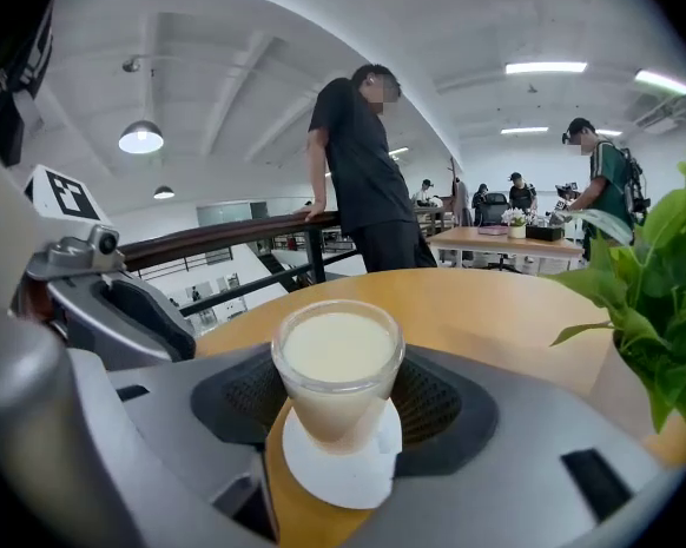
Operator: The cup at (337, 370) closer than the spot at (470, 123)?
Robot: yes
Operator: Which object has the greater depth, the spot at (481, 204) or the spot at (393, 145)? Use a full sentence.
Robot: Checking the spot at (481, 204) against the spot at (393, 145), the farther from the camera turns out to be the spot at (393, 145).
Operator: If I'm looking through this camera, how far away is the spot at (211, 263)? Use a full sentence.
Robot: The camera is separated from the spot at (211, 263) by 548 cm.
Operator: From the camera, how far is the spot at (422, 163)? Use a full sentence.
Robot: The spot at (422, 163) sits 486 cm from the camera.
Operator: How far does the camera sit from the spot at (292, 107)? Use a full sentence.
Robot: The spot at (292, 107) has a depth from the camera of 297 cm.
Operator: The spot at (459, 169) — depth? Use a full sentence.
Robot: The spot at (459, 169) has a depth from the camera of 366 cm.
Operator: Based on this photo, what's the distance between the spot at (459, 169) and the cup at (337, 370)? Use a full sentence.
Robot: distance from the spot at (459, 169) to the cup at (337, 370) is roughly 542 cm
